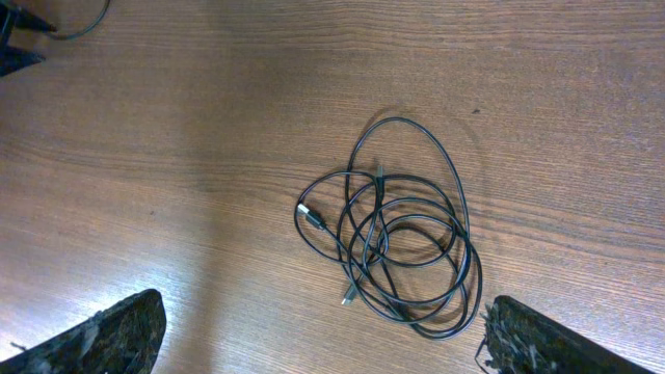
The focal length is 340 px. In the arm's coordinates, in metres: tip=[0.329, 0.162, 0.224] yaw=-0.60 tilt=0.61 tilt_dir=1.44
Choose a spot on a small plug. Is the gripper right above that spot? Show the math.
Small plug: pixel (315, 219)
Going straight down, the gripper lands at: (406, 250)
Error right in the picture ≈ -0.087 m
Error up in the picture ≈ 0.029 m
Picture right, in the arm's axes = (cos(yaw), sin(yaw)) = (cos(-0.60), sin(-0.60)) = (0.825, -0.565)
Picture up, in the arm's axes = (-sin(yaw), cos(yaw)) = (0.565, 0.825)
Move = error right × picture right + error up × picture up = -0.087 × (0.825, -0.565) + 0.029 × (0.565, 0.825) = (-0.055, 0.073) m
Goal = tip + move = (0.329, 0.162) + (-0.055, 0.073) = (0.274, 0.235) m
Length of the move = √((-0.055)² + 0.073²) = 0.091 m
Lined up (within 0.02 m)? 0.091 ≥ 0.02, so no
